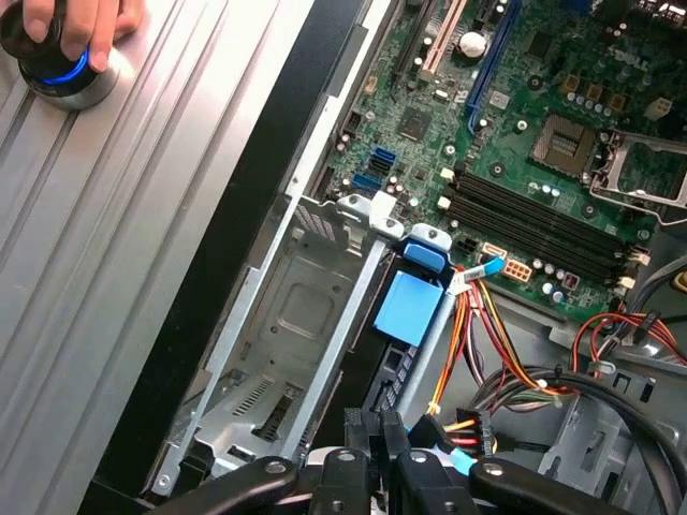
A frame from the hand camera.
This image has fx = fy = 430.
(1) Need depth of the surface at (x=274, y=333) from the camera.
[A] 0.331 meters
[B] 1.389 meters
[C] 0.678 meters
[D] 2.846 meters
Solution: [A]
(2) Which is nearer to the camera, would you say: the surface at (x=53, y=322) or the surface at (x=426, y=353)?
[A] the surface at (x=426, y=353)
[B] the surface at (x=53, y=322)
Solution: [A]
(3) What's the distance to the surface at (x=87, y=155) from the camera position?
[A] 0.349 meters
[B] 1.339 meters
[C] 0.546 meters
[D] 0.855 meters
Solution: [A]
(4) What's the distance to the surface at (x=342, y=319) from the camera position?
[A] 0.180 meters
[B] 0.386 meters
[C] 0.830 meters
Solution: [A]
